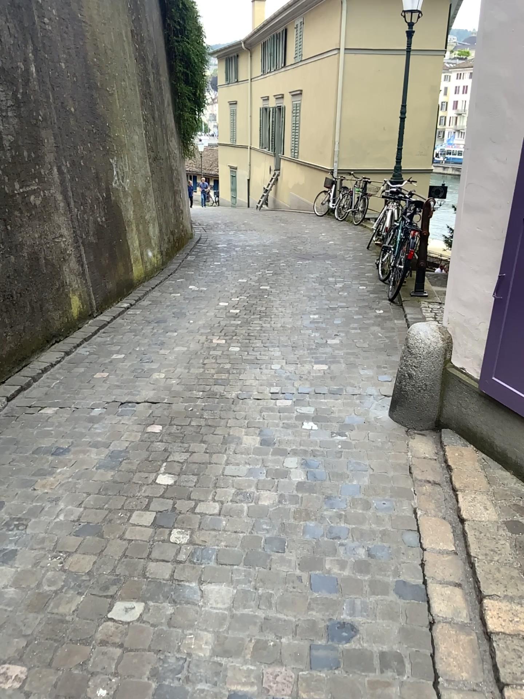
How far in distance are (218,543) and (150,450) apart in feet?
2.77

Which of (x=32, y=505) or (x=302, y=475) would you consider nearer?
(x=32, y=505)

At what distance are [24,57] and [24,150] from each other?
694 mm

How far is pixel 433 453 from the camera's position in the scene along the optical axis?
9.58 feet

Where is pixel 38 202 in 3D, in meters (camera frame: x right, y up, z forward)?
(-1.65, 1.04, 4.31)

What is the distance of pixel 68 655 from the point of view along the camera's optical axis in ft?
5.80

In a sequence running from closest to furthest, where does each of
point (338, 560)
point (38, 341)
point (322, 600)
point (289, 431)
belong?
1. point (322, 600)
2. point (338, 560)
3. point (289, 431)
4. point (38, 341)

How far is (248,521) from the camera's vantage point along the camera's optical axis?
2.41m

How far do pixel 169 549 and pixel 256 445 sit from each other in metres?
0.89

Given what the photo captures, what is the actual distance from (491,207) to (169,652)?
2.22 m

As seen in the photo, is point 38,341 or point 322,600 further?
point 38,341

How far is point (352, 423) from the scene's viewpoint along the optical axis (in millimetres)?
3246

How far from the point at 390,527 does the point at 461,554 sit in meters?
0.30

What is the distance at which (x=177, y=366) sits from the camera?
13.6 ft

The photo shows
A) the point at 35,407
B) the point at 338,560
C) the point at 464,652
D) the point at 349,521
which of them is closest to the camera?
the point at 464,652

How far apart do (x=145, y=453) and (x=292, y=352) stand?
172 centimetres

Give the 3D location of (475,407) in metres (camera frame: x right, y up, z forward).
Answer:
(1.06, -0.32, 2.88)

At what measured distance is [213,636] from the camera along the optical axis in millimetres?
1841

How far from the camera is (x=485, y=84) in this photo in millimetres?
2613

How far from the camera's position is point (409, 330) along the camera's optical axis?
3207 mm

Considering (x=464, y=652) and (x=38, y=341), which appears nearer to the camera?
(x=464, y=652)

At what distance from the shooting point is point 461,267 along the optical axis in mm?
2846

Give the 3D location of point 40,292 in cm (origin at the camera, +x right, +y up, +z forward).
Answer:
(-163, 37, 430)
